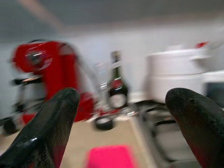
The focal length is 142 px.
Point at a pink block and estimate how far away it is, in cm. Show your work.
Pixel: (110, 156)
Endpoints: (88, 156), (133, 156)
Size in pixels = 133 - 88 = 45 px
Actual size ≈ 6.3 cm
Depth = focal length * actual size / size in pixels = 142 * 6.3 / 45 = 19.9 cm
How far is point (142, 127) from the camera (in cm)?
39.2
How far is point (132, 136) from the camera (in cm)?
36.0
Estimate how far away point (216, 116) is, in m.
0.061
